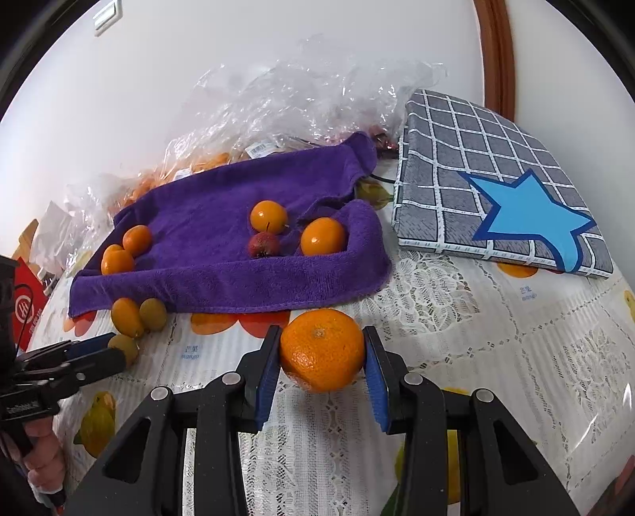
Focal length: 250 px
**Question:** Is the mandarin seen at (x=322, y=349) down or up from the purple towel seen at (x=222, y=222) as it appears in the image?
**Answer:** Down.

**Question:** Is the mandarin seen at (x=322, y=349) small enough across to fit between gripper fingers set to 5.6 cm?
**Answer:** Yes.

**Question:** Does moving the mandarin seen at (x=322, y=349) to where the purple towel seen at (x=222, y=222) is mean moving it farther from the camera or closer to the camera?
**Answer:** Farther.

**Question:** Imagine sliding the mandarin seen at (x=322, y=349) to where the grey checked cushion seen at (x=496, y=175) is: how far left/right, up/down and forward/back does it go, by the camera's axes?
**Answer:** Right 19.3 cm, up 13.8 cm and forward 11.0 cm.

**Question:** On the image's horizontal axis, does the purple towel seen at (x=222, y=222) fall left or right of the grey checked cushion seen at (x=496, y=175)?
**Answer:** Left.

